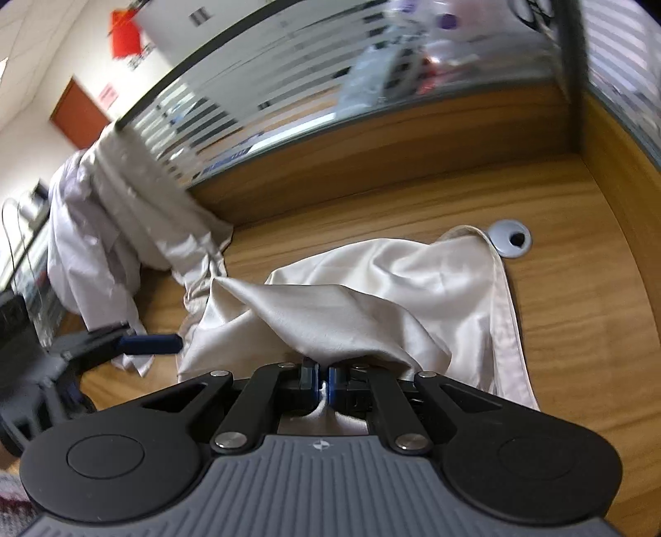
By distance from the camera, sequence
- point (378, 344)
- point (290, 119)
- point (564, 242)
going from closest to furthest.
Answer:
point (378, 344), point (564, 242), point (290, 119)

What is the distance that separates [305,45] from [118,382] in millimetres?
641

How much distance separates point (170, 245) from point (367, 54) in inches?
17.12

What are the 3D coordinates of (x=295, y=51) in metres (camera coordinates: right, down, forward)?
(-0.029, -0.258, 0.288)

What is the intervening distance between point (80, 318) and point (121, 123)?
0.476 metres

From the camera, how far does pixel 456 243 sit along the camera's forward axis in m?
0.291

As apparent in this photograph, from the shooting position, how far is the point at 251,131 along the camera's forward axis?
39.8 centimetres

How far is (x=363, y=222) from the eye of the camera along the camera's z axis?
405 millimetres

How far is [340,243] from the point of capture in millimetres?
403

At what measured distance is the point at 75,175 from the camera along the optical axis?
43.5 centimetres

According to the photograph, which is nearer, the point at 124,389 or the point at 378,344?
the point at 378,344

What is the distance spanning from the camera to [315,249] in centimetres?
41.9

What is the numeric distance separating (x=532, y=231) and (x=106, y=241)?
28.00 inches

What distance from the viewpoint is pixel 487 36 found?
0.225 meters

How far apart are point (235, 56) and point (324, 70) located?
0.362 ft

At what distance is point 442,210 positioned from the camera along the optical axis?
0.350m

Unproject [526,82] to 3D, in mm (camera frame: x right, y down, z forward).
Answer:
(238, -221, 243)

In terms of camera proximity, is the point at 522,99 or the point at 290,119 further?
the point at 290,119

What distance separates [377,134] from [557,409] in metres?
0.362

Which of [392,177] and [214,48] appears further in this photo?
[392,177]

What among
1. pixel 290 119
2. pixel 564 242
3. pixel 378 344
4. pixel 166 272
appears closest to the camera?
pixel 378 344

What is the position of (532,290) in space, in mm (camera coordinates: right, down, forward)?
(204, 17, 244)

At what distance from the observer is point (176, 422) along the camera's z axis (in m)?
0.052
